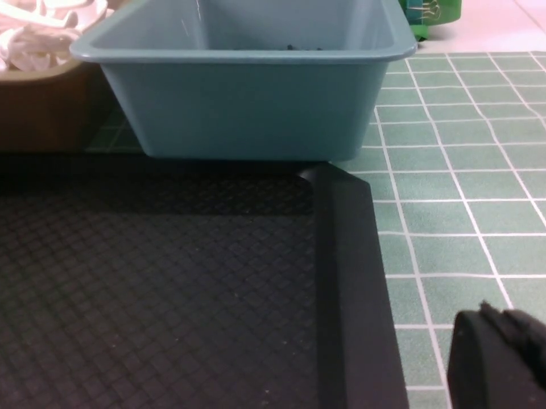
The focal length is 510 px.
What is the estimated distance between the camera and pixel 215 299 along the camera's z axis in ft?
1.02

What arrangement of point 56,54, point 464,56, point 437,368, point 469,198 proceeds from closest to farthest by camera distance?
point 437,368 < point 469,198 < point 56,54 < point 464,56

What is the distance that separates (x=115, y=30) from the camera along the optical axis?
394 millimetres

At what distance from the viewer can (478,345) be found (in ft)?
0.30

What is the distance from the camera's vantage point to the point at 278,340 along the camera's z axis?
28.4cm

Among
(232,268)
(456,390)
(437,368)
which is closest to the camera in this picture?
(456,390)

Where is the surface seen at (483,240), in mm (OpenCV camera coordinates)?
(145, 25, 348)

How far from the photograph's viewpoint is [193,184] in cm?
40.6

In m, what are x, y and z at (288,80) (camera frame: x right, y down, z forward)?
(0.010, -0.082, 0.343)

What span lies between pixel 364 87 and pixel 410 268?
124mm

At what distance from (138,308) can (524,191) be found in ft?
0.96

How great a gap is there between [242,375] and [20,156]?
0.927 feet

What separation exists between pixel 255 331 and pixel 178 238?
0.10 meters

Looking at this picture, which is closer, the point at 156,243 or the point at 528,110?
the point at 156,243

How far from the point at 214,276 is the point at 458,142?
0.844 feet

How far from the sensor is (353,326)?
0.834 ft

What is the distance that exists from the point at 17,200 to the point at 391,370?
30.8cm

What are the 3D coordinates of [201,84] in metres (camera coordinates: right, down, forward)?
(-0.048, -0.081, 0.353)

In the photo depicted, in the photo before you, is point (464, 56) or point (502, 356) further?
point (464, 56)

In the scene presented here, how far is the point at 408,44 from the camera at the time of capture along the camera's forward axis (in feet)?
1.09

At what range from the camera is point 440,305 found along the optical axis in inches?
11.96

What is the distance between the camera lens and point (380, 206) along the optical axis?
383 mm
